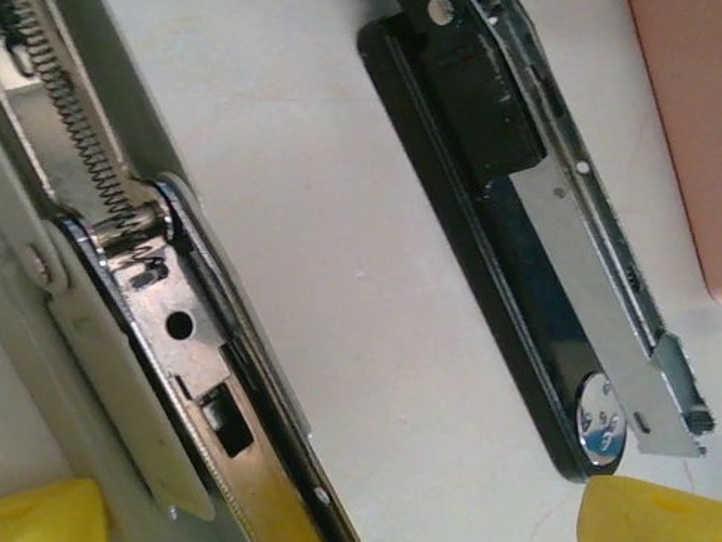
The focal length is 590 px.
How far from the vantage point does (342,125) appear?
13.9 cm

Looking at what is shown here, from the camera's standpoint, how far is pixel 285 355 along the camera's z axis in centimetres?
12.1

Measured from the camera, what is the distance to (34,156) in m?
0.074

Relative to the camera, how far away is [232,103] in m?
0.120

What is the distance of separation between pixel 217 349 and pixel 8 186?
3.5 cm

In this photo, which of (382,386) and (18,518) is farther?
(382,386)

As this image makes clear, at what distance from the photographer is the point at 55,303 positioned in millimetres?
80

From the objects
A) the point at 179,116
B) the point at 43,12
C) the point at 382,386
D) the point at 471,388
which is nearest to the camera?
the point at 43,12

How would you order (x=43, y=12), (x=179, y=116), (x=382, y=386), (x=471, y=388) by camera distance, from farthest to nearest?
(x=471, y=388), (x=382, y=386), (x=179, y=116), (x=43, y=12)

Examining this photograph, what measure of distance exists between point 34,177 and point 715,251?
264 mm

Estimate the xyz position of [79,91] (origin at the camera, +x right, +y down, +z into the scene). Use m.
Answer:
(-0.037, -0.023, 0.075)

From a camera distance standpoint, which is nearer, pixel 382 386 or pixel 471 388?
pixel 382 386

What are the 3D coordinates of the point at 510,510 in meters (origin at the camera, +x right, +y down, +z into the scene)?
(0.042, 0.067, 0.163)

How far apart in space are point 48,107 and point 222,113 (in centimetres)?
4.6

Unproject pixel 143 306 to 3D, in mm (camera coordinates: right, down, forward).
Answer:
(-29, 5, 77)

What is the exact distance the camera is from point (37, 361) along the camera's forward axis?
0.279 ft

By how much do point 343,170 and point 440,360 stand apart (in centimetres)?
5.4

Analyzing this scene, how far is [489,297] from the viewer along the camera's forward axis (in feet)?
0.528

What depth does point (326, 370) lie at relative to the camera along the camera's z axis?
128 mm

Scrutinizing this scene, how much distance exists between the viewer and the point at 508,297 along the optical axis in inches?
6.32

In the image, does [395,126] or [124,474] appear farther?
[395,126]

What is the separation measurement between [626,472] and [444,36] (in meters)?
0.160

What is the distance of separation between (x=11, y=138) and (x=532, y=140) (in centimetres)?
10.8
